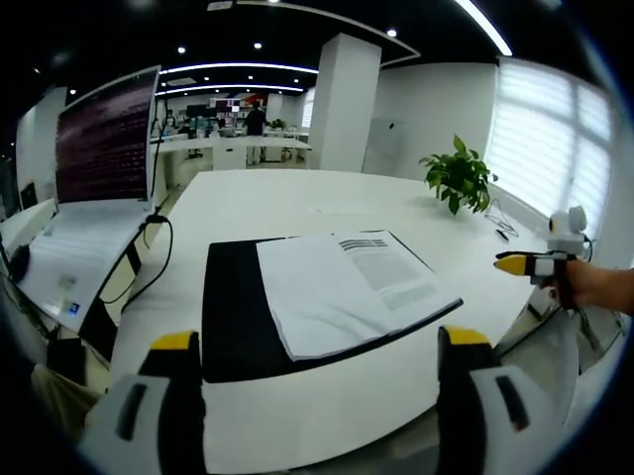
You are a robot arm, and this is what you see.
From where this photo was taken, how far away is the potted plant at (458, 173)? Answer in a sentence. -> Relative to the camera, the potted plant at (458, 173) sits at a depth of 0.781 meters.
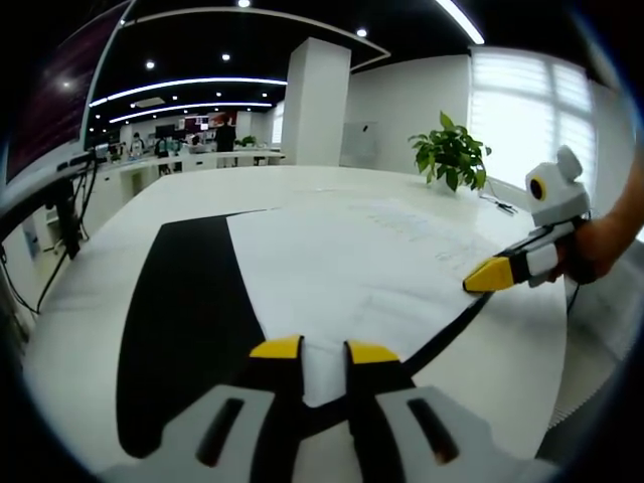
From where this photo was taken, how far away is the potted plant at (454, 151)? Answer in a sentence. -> Relative to the camera, the potted plant at (454, 151) sits at a depth of 0.725 meters.
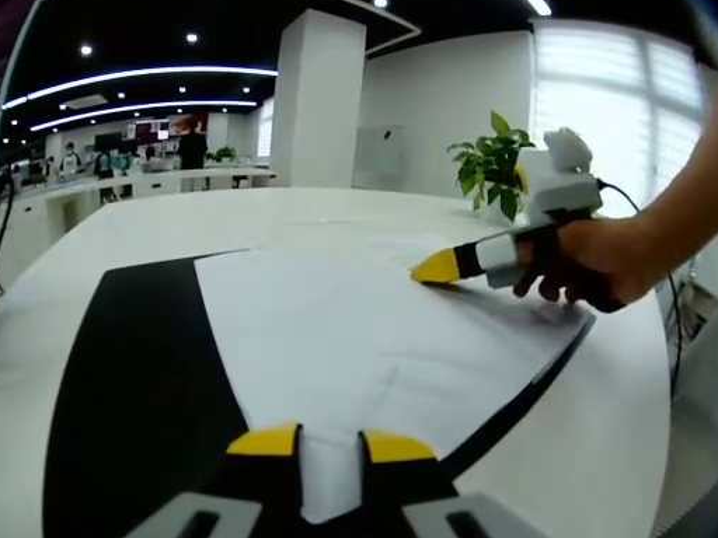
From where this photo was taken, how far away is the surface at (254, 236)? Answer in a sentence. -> Relative to the camera, the surface at (254, 236) sits at a depth of 0.402 meters.
